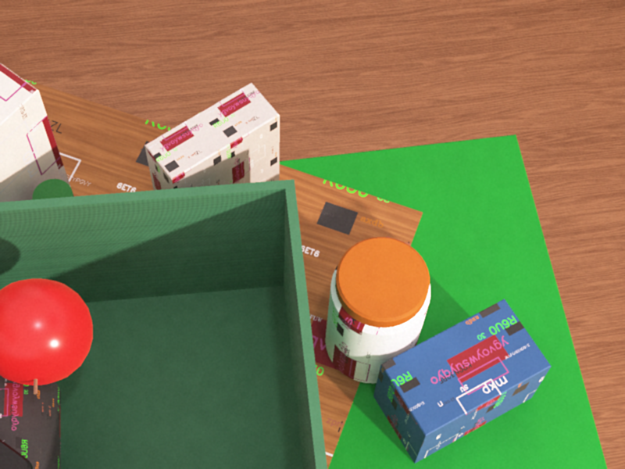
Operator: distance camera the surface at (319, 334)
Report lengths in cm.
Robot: 92.6 cm
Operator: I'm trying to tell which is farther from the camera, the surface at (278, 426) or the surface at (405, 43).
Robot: the surface at (405, 43)
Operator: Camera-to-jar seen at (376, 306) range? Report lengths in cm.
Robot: 79.8 cm
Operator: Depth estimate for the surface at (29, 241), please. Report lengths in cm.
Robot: 82.4 cm
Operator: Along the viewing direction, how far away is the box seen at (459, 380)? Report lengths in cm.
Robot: 83.2 cm
